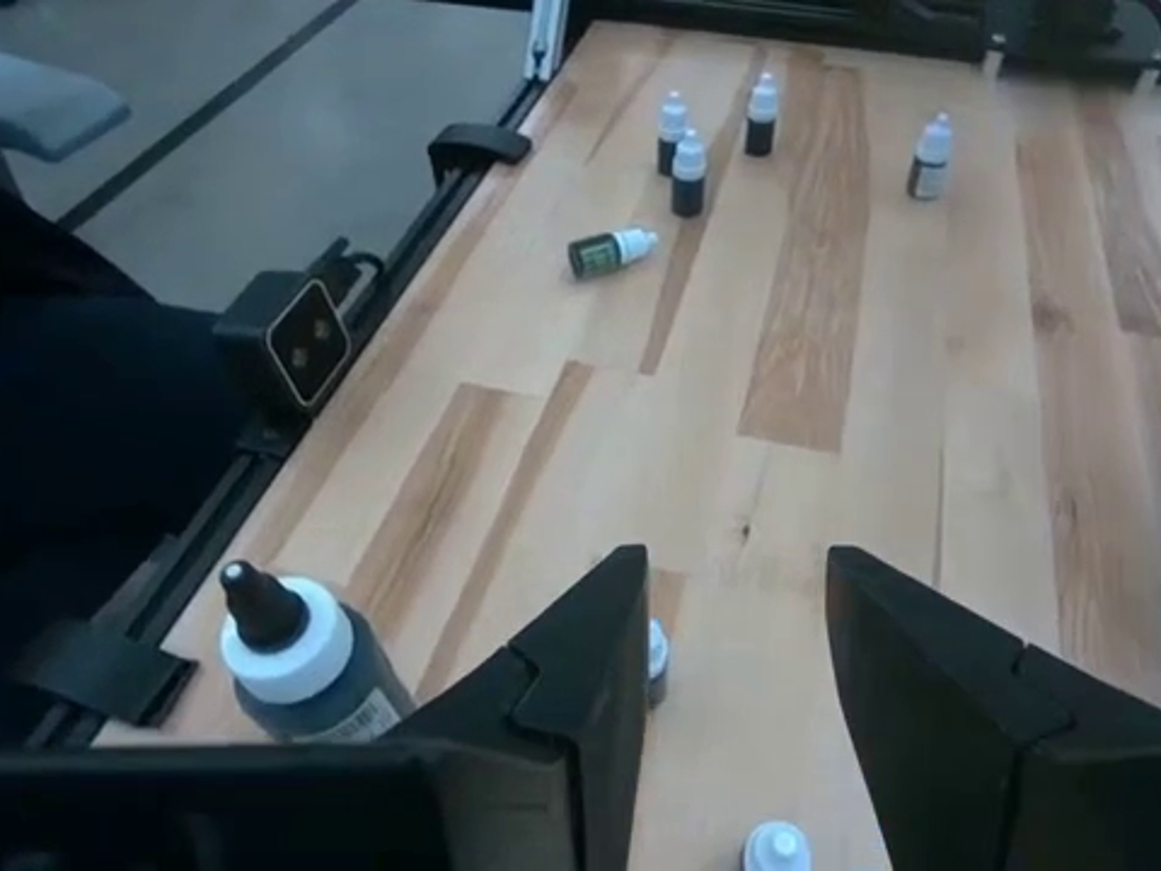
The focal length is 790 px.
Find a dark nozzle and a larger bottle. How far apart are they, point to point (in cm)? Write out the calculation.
Dark nozzle: pixel (264, 606), depth ≈ 17.5 cm
Larger bottle: pixel (318, 688), depth ≈ 18.7 cm
Offset in the image plane ≈ 2.3 cm
Depth offset = 18.7 − 17.5 = 1.2 cm
Straight-line distance = √(offset in the image plane² + depth offset²) = √(2.3² + 1.2²) = 2.6 cm
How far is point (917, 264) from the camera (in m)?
0.43
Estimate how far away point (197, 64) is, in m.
2.32
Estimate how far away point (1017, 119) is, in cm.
53.3
